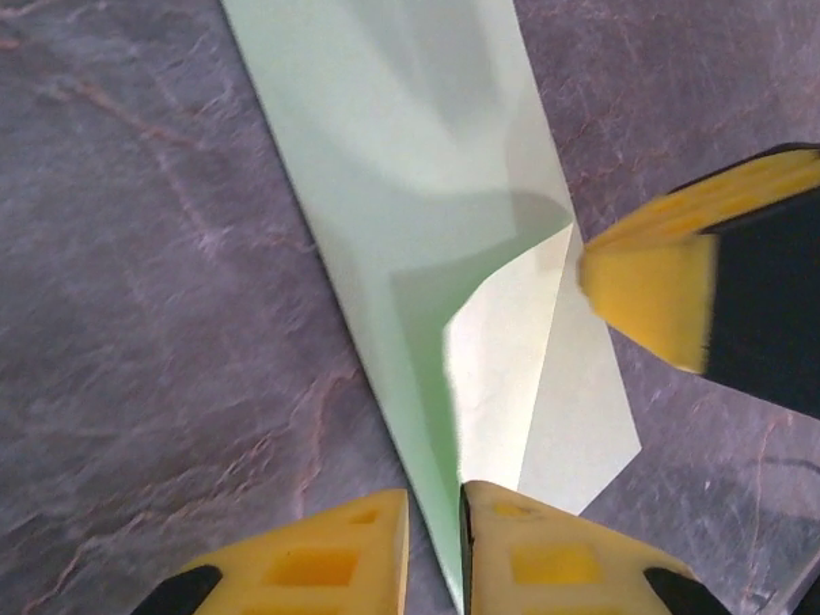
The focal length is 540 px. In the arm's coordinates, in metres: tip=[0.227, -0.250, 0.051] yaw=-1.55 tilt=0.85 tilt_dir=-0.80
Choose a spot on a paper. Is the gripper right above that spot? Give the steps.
Paper: at (397, 91)
Going straight down, the gripper lands at: (325, 473)
Error right in the image: about 0.020 m
Error up in the image: about 0.100 m
Image right, in the arm's axes = (cos(yaw), sin(yaw)) = (cos(-1.55), sin(-1.55)) = (0.021, -1.000)
Image up, in the arm's axes = (-sin(yaw), cos(yaw)) = (1.000, 0.021)
Move = error right * image right + error up * image up = 0.020 * (0.021, -1.000) + 0.100 * (1.000, 0.021) = (0.100, -0.018) m
Target = tip + move = (0.227, -0.250) + (0.100, -0.018) = (0.327, -0.268) m
Length of the move = sqrt(0.100^2 + (-0.018)^2) = 0.102 m
Lined up (within 0.02 m)? 0.102 >= 0.02, so no
